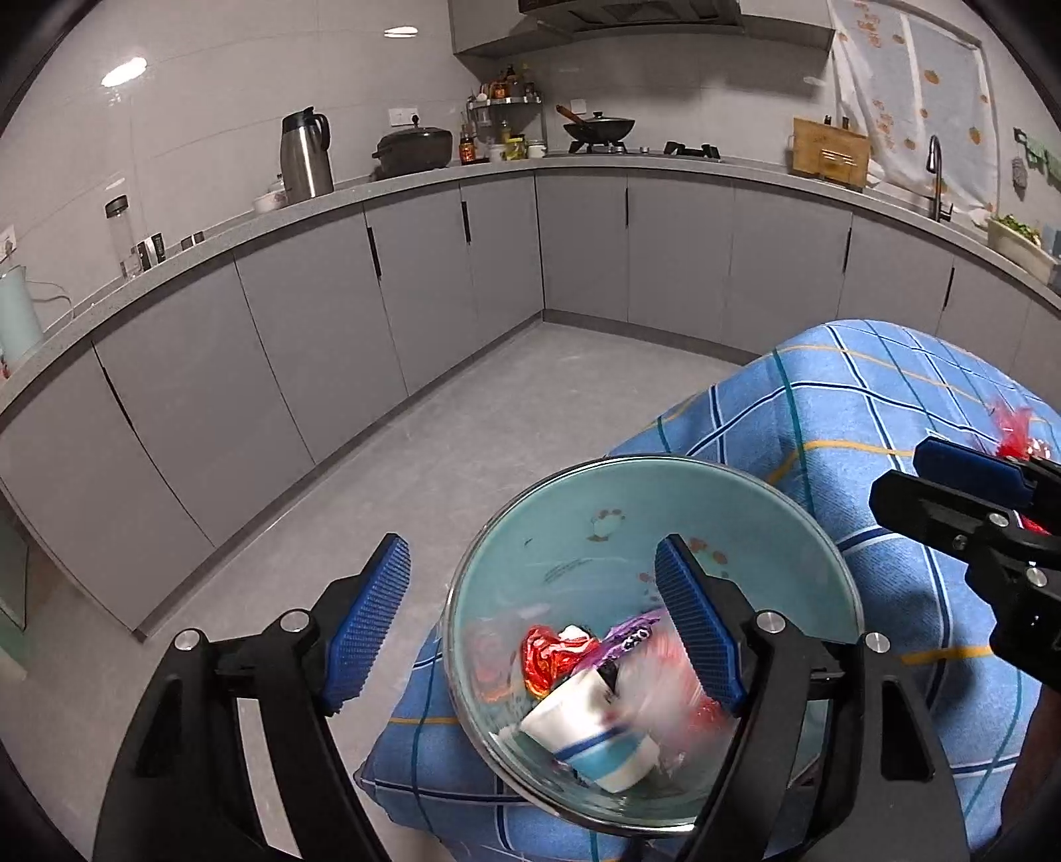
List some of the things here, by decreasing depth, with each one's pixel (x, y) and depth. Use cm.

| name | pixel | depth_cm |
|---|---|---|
| black frying pan | [599, 129] | 134.8 |
| gas stove | [707, 152] | 121.4 |
| black cooking pot | [416, 148] | 119.3 |
| purple candy wrapper | [621, 638] | 30.2 |
| light blue bowl | [577, 546] | 29.1 |
| red candy wrapper | [547, 656] | 28.4 |
| white and blue cup | [578, 723] | 23.2 |

